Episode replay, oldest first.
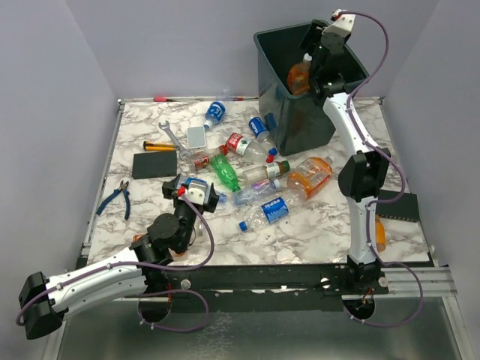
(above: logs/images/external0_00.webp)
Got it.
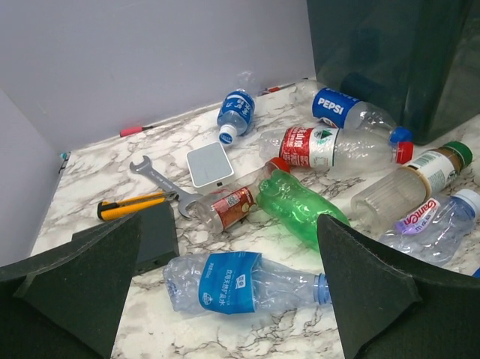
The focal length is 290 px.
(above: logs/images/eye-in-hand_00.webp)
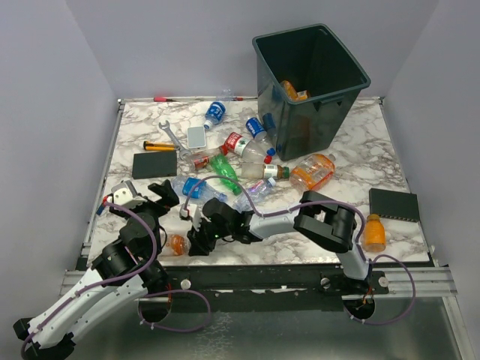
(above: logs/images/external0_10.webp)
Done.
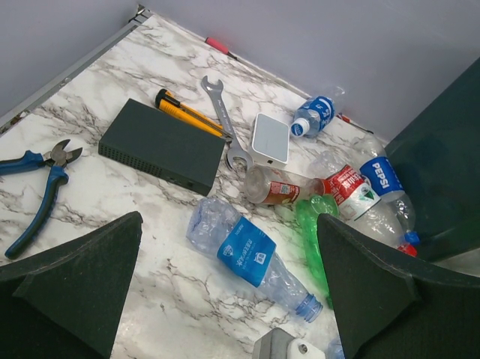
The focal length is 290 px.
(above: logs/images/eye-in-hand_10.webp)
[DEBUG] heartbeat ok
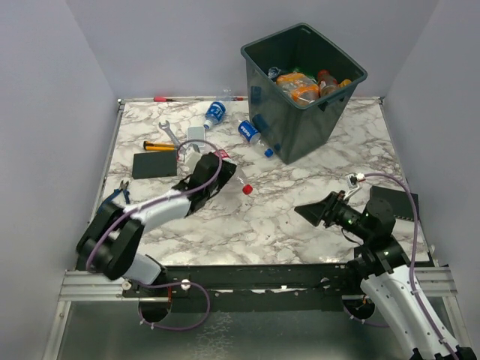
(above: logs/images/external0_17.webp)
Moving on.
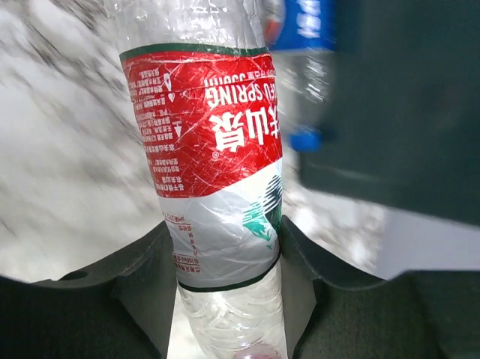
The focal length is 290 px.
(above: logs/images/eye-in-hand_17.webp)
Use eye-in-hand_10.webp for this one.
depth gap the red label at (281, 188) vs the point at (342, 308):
30.3 cm
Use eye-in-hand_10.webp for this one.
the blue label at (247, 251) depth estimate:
36.2 cm
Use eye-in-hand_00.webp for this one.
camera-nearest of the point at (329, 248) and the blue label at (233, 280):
the point at (329, 248)
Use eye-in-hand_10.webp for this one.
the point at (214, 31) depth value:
66.0 cm
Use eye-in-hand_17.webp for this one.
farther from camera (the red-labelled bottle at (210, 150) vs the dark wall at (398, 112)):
the dark wall
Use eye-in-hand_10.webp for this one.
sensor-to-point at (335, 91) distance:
68.0 cm
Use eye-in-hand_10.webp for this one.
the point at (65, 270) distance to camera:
8.4 cm
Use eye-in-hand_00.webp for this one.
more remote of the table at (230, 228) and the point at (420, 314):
the table at (230, 228)
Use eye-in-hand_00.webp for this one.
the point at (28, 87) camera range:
60.5 cm
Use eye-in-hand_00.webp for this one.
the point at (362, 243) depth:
10.1 cm
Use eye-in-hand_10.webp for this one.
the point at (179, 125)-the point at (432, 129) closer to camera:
the point at (179, 125)
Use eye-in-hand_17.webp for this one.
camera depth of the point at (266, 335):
12.9 cm
